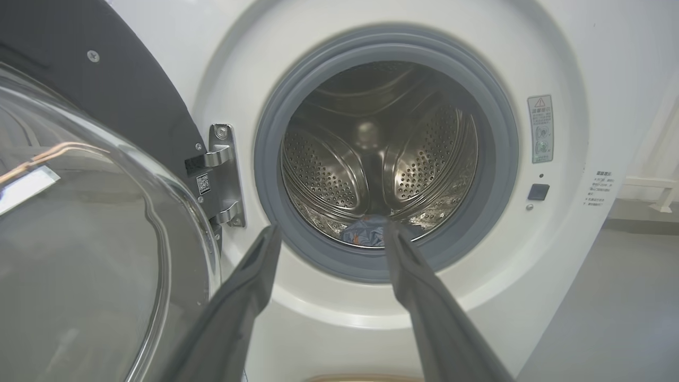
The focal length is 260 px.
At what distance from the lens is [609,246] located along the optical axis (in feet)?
3.217

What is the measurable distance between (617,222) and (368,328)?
1.329m

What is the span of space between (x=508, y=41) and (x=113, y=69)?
339 mm

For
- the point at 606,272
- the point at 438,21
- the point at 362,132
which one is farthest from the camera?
the point at 606,272

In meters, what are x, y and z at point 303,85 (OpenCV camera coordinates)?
(-0.037, -0.101, 0.269)

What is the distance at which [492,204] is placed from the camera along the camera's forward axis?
0.328 metres

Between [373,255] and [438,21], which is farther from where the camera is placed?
[373,255]

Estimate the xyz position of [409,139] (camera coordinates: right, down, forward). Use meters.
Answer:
(0.152, -0.094, 0.565)

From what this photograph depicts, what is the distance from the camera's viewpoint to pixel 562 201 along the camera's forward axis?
1.033 ft

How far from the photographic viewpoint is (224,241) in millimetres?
348

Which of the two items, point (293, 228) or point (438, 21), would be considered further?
point (293, 228)

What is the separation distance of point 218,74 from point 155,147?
0.354 ft

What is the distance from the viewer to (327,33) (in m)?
0.251

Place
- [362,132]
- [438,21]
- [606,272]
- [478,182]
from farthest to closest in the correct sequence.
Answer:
[606,272] > [362,132] > [478,182] > [438,21]

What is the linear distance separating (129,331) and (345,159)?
0.450 meters

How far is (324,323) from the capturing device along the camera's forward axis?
39.2cm

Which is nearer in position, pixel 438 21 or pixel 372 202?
pixel 438 21

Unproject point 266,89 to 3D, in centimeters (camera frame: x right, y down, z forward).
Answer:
(-7.7, -9.9, 27.6)

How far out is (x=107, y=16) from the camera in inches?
6.59

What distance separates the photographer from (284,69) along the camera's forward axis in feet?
0.873

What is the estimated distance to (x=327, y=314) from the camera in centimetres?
39.7

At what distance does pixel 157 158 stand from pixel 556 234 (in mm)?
449

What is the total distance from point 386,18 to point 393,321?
40.4 centimetres
